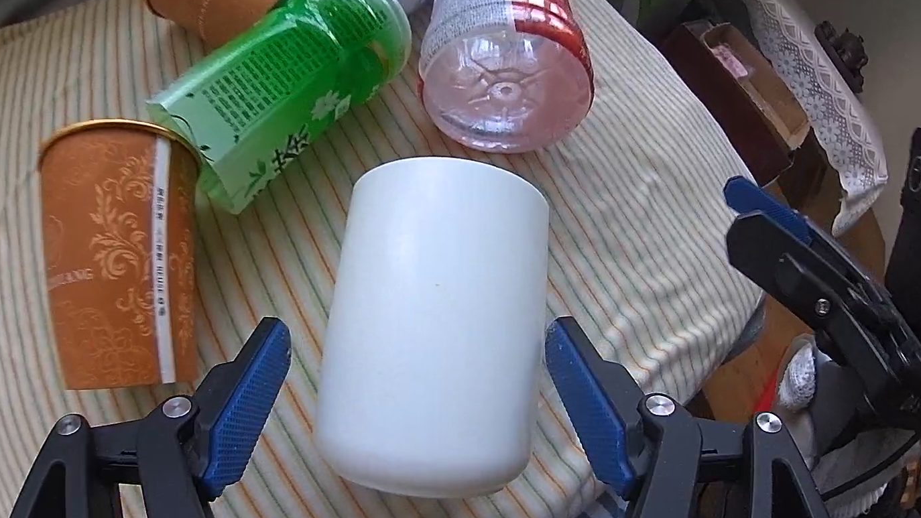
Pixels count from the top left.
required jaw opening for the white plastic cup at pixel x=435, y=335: 0.063 metres
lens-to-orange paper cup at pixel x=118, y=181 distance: 0.107 metres
